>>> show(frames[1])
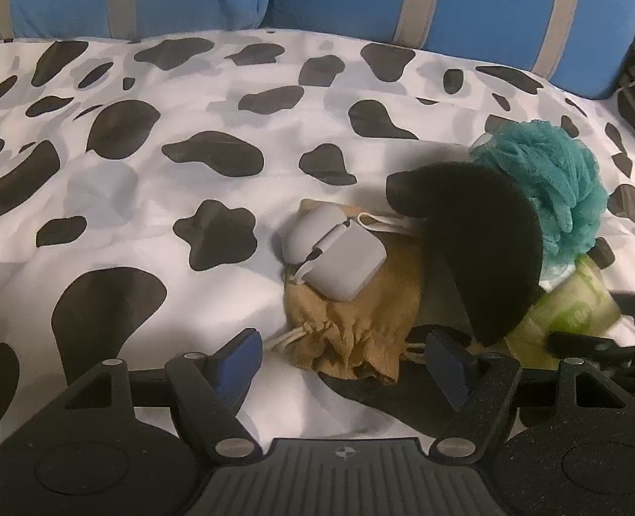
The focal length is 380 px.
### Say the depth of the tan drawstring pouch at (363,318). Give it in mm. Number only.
224

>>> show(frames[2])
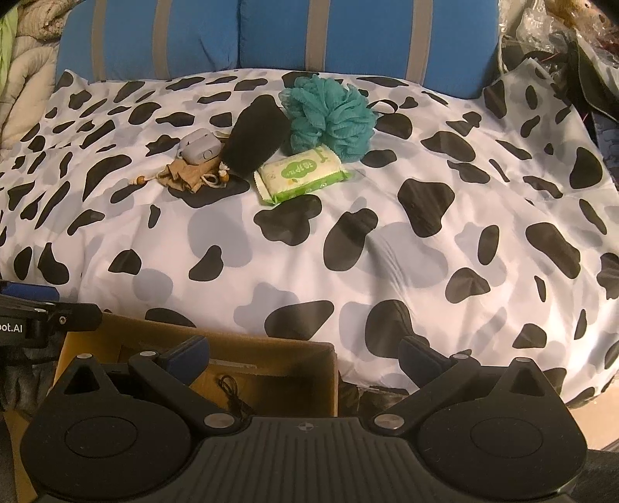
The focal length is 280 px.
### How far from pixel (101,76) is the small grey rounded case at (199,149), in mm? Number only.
586

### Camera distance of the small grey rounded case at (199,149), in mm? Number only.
352

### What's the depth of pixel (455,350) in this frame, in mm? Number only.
260

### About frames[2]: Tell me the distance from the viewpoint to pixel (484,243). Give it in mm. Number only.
288

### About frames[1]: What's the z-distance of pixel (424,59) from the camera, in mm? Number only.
438

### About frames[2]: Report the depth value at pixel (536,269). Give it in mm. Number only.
264

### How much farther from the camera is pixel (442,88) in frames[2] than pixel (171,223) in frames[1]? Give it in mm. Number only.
250

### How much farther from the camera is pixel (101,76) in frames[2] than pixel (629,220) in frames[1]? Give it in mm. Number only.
199

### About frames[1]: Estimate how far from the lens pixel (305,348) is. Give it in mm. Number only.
208

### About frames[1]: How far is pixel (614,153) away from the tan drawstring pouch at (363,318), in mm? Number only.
443

